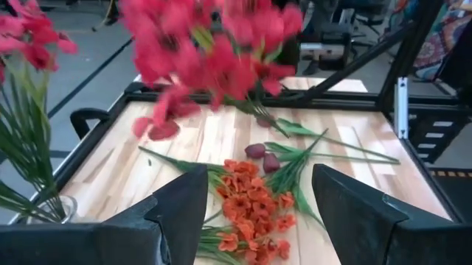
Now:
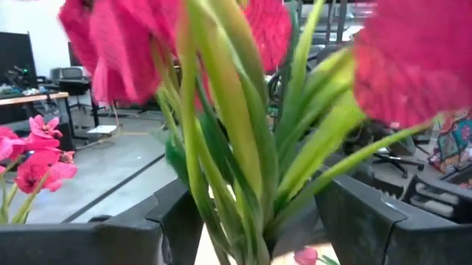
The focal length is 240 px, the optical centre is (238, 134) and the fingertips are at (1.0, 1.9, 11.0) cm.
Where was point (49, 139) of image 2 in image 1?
[41, 19]
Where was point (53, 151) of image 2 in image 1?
[50, 30]
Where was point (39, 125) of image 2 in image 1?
[21, 6]
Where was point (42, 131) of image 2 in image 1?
[29, 12]
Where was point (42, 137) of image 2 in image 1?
[33, 17]
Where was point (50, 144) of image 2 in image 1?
[44, 24]
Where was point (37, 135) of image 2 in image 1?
[28, 16]
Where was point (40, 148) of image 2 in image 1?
[37, 28]
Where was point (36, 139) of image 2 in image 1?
[29, 20]
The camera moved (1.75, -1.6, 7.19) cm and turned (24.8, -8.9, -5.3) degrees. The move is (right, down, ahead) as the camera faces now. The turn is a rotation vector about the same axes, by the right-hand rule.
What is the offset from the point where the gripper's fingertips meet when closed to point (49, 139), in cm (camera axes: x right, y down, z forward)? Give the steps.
In image 1: (41, 19)
Lens distortion: small
With the camera's turn undone = (41, 19) rotated by (-24.8, 8.9, 5.3) degrees = (117, 123)
Parallax in x = 117 - 49 = 68 px
Pixels from centre = 117 - 238 = -121 px
Depth = (focal length * move right - pixels from centre * move ahead) / parallax = (240 * 1.75 - (-121) * 7.19) / 68 = (420 - (-869.99)) / 68 = 1289.99 / 68 = 19.0 cm
Right of the camera: about -15.2 cm
Down from the camera: about 0.4 cm
From the fingertips = (right, down, depth) - fingertips = (-15.2, 0.4, 19.0) - (1.0, 1.9, 11.0) = (-16.2, -1.5, 8.0) cm
If I closed now, would that point be between the fingertips? no
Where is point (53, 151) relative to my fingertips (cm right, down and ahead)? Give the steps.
In image 1: (50, 30)
Lens distortion: small
With the camera's turn undone = (50, 30) rotated by (-24.8, 8.9, 5.3) degrees = (121, 132)
Parallax in x = 121 - 53 = 68 px
Pixels from centre = 121 - 238 = -117 px
Depth = (focal length * move right - pixels from centre * move ahead) / parallax = (240 * 1.75 - (-117) * 7.19) / 68 = (420 - (-841.23)) / 68 = 1261.23 / 68 = 18.5 cm
Right of the camera: about -14.5 cm
Down from the camera: about 1.3 cm
From the fingertips = (right, down, depth) - fingertips = (-14.5, 1.3, 18.5) - (1.0, 1.9, 11.0) = (-15.5, -0.6, 7.5) cm
If I closed now, would that point be between the fingertips? no
